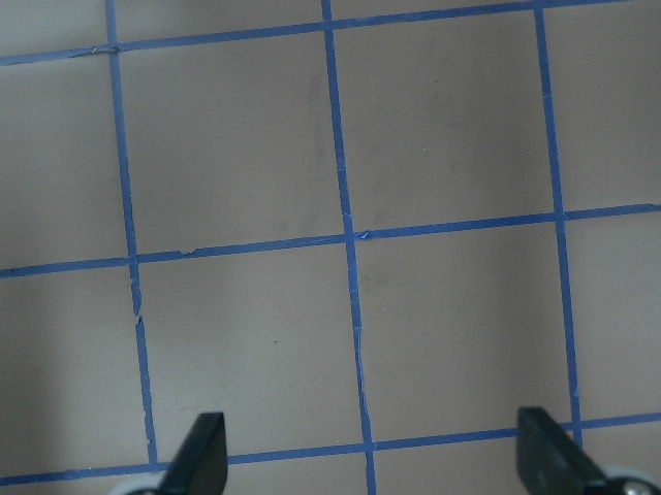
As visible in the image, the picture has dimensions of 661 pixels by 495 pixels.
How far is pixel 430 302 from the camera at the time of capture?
0.536 m

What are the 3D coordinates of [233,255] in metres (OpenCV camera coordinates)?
(-0.110, 0.007, 0.536)

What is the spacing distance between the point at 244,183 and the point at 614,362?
46.1 cm

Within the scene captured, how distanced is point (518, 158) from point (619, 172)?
113mm

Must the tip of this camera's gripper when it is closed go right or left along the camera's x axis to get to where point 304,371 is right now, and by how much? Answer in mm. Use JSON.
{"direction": "left", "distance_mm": 43}

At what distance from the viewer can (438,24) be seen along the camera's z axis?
53.2cm

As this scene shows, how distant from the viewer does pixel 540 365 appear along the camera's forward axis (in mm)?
537

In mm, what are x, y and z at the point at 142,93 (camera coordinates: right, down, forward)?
(-212, -174, 533)

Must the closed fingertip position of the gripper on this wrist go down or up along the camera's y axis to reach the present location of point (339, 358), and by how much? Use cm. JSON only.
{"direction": "down", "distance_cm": 6.5}

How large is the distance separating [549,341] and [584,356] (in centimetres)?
4.2

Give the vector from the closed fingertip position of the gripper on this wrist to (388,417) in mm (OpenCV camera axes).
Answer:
(52, 132, 378)

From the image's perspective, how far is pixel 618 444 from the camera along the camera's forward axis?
21.19 inches

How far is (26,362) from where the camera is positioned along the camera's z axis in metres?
0.538

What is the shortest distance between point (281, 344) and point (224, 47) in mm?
338

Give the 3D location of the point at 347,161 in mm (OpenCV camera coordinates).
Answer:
(17, -98, 534)

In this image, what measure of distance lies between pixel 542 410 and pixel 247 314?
0.427m

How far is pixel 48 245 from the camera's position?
53.6cm

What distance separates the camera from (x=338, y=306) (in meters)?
0.537

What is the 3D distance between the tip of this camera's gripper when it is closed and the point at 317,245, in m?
0.381

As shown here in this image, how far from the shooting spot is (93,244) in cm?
53.6

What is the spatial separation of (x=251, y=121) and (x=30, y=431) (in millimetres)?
431

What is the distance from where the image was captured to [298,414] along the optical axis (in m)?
0.539
